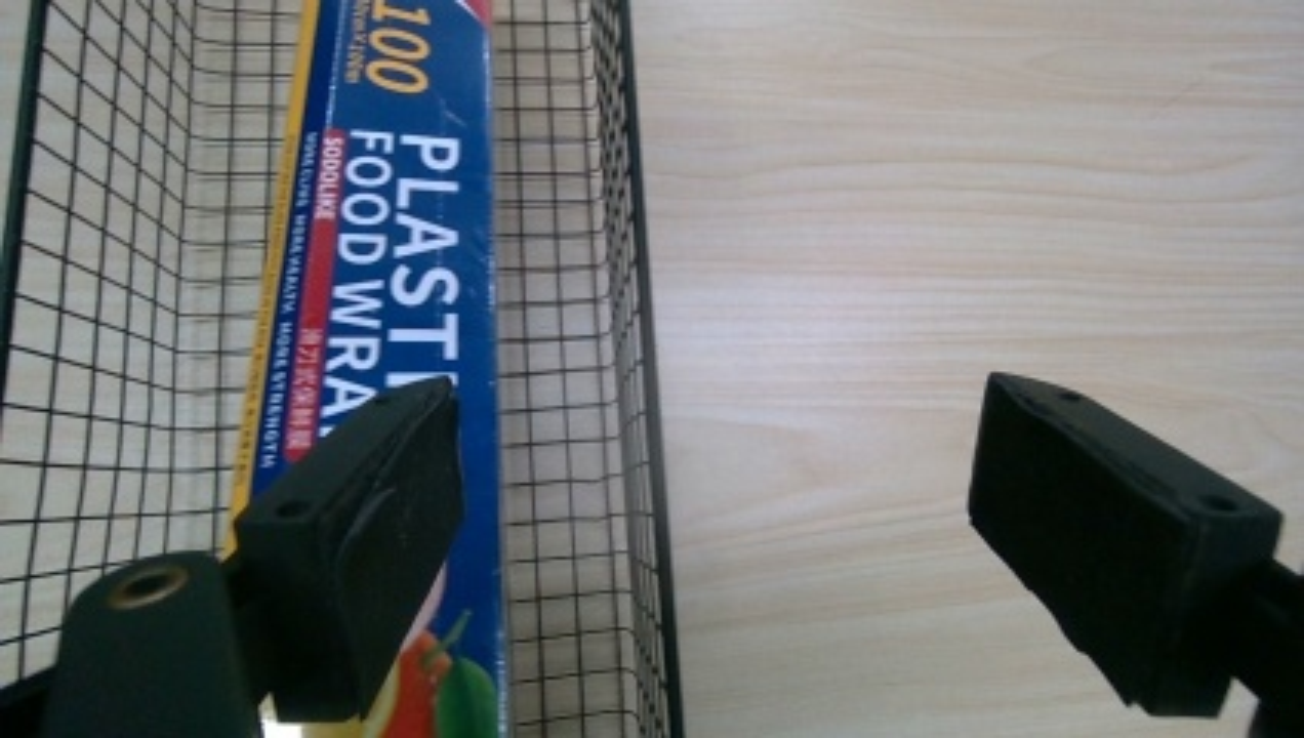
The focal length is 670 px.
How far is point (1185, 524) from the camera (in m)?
0.063
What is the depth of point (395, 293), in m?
0.147
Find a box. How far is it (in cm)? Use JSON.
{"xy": [376, 281], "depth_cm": 14.7}
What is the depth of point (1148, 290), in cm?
29.0
